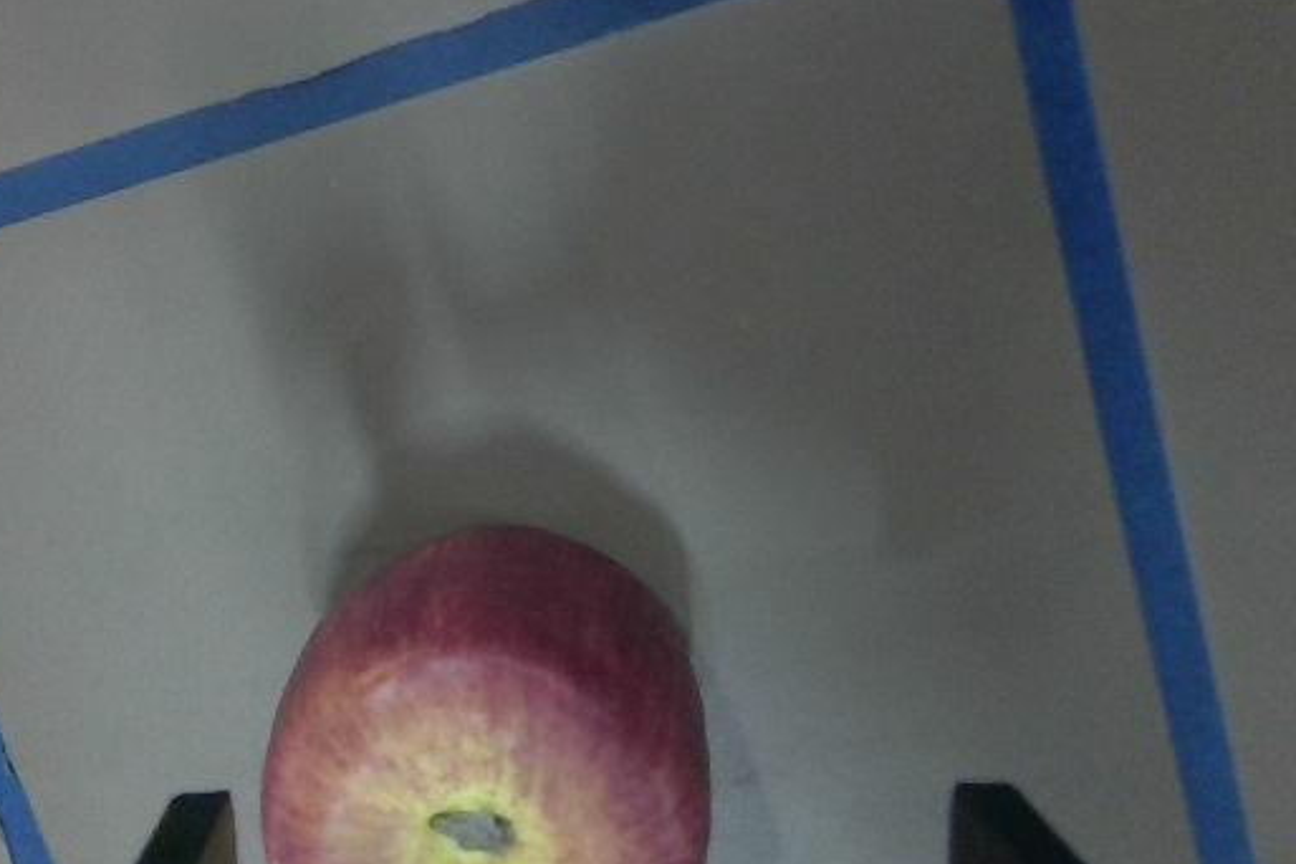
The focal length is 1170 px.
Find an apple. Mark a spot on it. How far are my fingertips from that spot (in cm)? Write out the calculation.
Where the fingertips would meet: pixel (585, 813), depth ≈ 16.0 cm
Apple: pixel (491, 794), depth ≈ 17.5 cm
Forward = object depth - fingertip depth = 17.5 - 16.0 = 1.5 cm
Right of the fingertips ≈ -1.3 cm
Down from the fingertips ≈ 0.2 cm
Distance = √(forward² + right² + down²) = √(1.5² + (-1.3)² + 0.2²) = 2.0 cm
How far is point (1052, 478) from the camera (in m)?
0.211
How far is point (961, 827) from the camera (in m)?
0.141
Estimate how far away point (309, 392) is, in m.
0.223
